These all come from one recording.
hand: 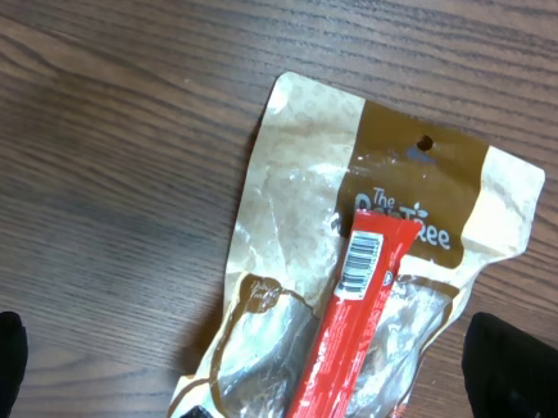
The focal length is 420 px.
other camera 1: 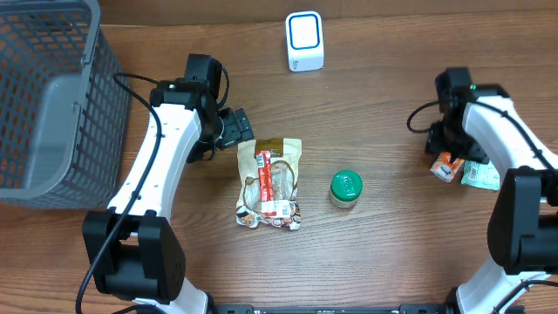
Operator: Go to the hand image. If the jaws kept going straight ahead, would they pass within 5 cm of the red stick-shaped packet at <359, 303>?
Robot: no
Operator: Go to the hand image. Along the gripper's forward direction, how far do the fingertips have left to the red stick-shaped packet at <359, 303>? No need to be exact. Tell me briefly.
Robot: 8 cm.
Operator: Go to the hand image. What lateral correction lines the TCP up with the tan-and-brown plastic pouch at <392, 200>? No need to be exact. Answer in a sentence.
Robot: I'd say 7 cm to the right.
